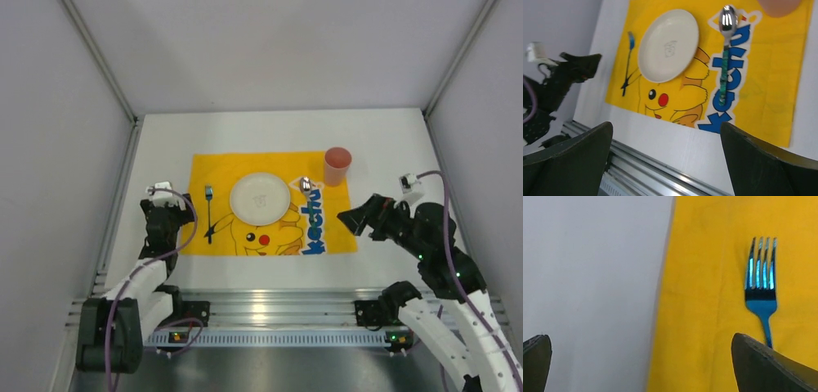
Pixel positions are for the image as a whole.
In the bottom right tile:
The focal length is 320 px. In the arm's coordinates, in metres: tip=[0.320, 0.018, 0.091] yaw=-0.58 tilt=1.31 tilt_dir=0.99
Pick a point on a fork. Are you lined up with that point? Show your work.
Fork: at (761, 278)
Where the gripper would land, going straight down: (639, 376)
Gap right in the image ≈ 0.092 m
Gap up in the image ≈ 0.073 m
Image right, in the arm's axes = (cos(yaw), sin(yaw)) = (cos(-0.58), sin(-0.58)) = (0.836, -0.548)
Image up, in the arm's axes = (-sin(yaw), cos(yaw)) = (0.548, 0.836)
Move = gap right × image right + gap up × image up = 0.092 × (0.836, -0.548) + 0.073 × (0.548, 0.836) = (0.117, 0.011) m
New position = tip + move = (0.320, 0.018) + (0.117, 0.011) = (0.437, 0.029) m
Distance to move = √(0.117² + 0.011²) = 0.118 m
Lined up (within 0.02 m)? 0.118 ≥ 0.02, so no
